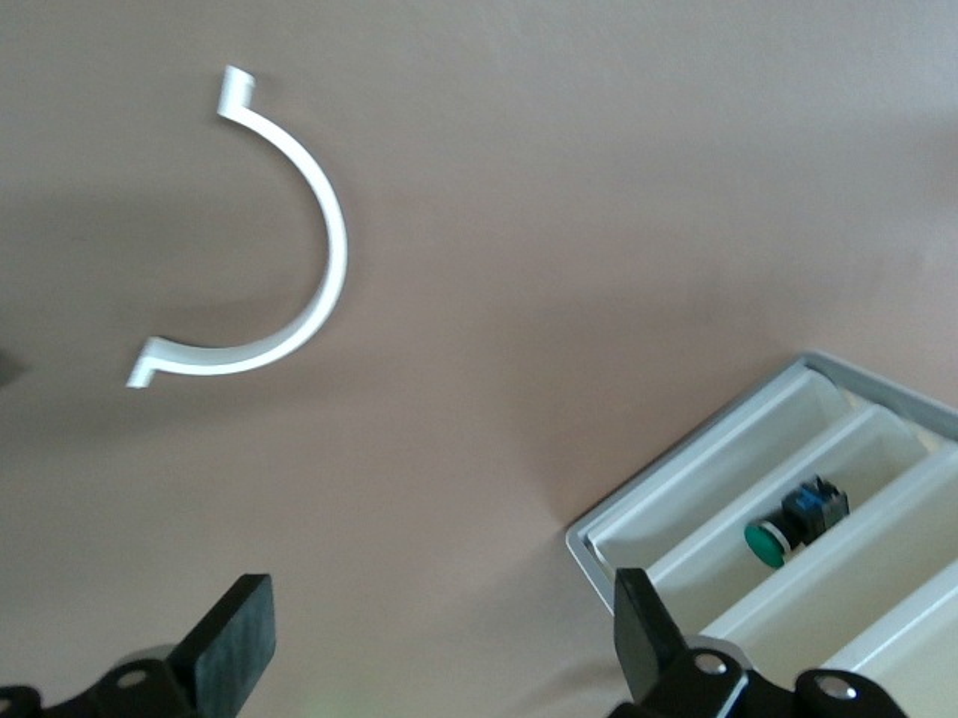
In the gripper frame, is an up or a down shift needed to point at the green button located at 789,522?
Move the gripper down.
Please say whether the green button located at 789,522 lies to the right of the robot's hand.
Yes
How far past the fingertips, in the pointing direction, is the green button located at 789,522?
About 28.2 cm along the axis.
